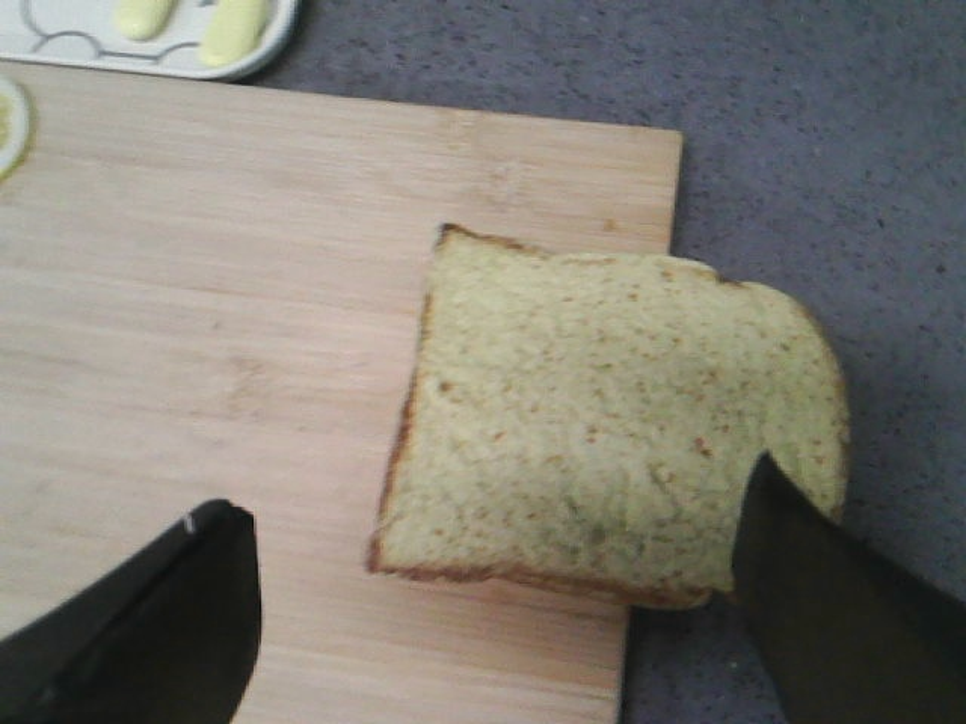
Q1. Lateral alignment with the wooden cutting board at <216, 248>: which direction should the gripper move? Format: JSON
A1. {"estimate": "left"}

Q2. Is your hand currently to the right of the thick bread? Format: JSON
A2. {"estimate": false}

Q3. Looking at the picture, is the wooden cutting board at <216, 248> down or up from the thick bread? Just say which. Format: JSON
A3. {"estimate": "up"}

